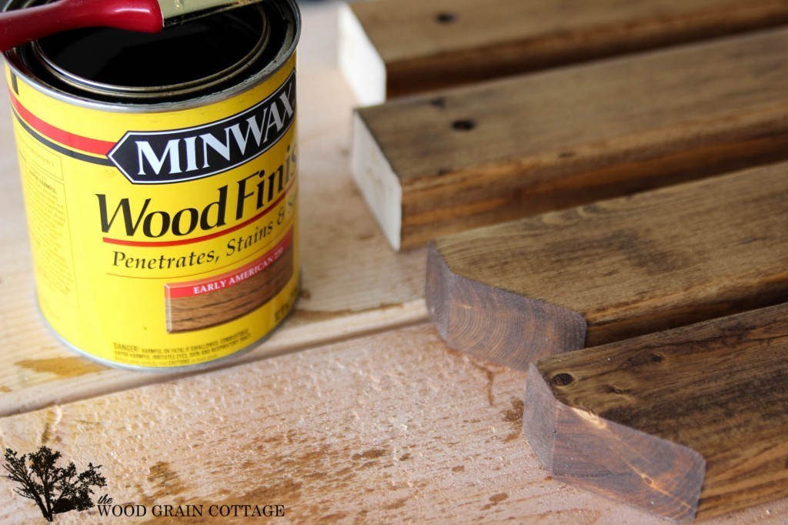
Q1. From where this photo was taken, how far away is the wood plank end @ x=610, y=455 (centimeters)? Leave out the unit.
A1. 56.0

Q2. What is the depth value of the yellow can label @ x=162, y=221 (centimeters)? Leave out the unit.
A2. 57.2

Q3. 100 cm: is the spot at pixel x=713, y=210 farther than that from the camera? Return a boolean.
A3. False

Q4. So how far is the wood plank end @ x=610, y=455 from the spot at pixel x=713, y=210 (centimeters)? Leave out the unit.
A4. 13.8

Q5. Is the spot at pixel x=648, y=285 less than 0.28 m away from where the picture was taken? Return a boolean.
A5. False

